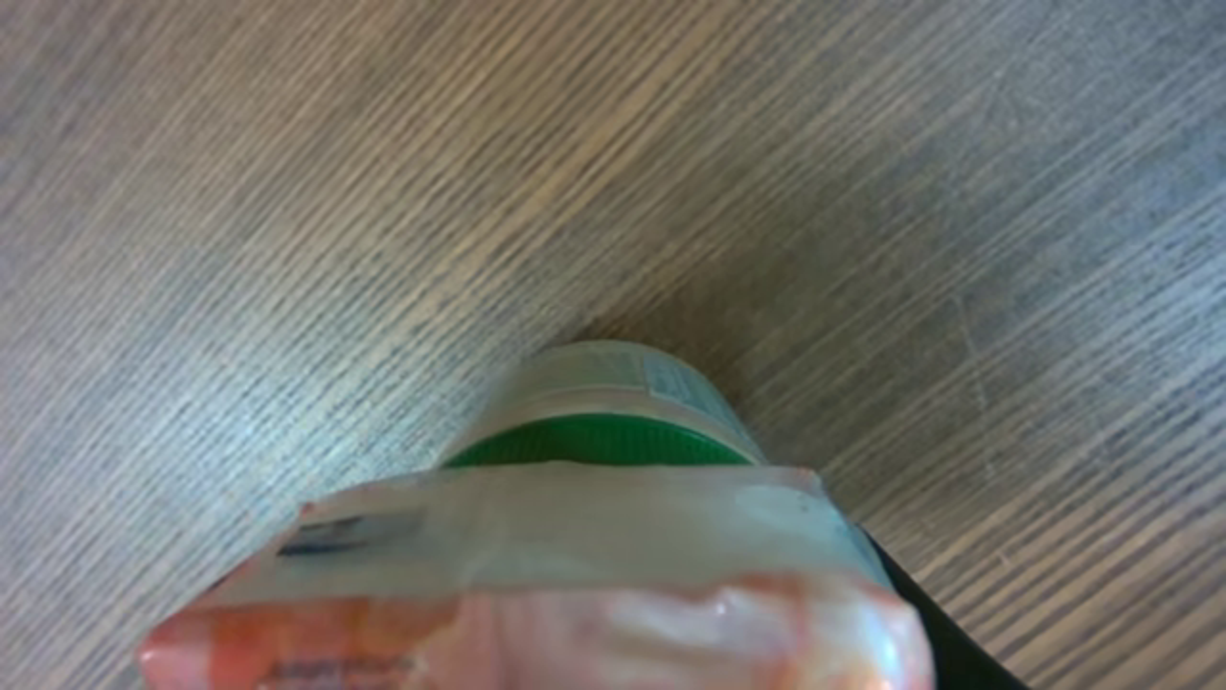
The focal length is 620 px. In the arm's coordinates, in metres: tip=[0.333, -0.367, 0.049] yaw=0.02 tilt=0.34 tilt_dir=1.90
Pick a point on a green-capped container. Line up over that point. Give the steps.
Green-capped container: at (602, 403)
Going straight down, the gripper lands at: (636, 455)
Error right in the picture ≈ -0.003 m
Error up in the picture ≈ 0.024 m
Picture right, in the arm's axes = (cos(yaw), sin(yaw)) = (cos(0.02), sin(0.02)) = (1.000, 0.020)
Picture up, in the arm's axes = (-sin(yaw), cos(yaw)) = (-0.020, 1.000)
Move = error right × picture right + error up × picture up = -0.003 × (1.000, 0.020) + 0.024 × (-0.020, 1.000) = (-0.003, 0.024) m
New position = tip + move = (0.333, -0.367) + (-0.003, 0.024) = (0.330, -0.343) m
Distance to move = √((-0.003)² + 0.024²) = 0.024 m
Lined up already (within 0.02 m)? 0.024 ≥ 0.02, so no
